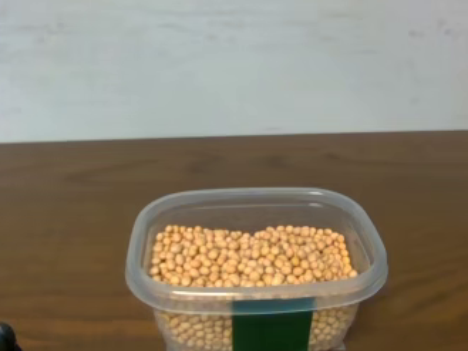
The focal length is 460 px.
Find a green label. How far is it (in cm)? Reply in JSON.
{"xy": [272, 323], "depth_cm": 26.8}
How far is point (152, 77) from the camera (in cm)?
56.8
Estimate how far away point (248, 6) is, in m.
0.536
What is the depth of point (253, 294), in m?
0.256
